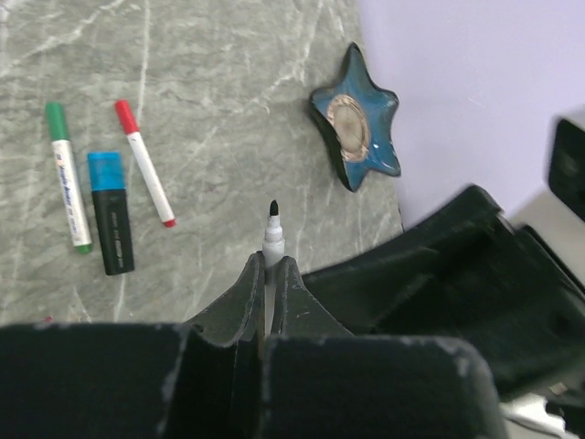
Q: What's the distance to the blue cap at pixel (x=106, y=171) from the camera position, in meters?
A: 0.301m
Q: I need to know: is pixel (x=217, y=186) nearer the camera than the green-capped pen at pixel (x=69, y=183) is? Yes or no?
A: no
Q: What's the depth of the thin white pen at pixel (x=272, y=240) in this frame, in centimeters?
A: 14.1cm
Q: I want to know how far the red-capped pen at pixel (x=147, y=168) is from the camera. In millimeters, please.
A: 334mm
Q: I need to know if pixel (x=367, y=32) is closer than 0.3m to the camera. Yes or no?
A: no
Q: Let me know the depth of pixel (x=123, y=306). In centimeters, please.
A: 31.9cm
